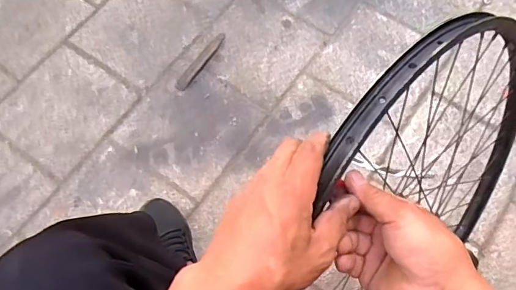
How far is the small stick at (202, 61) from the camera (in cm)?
98.1
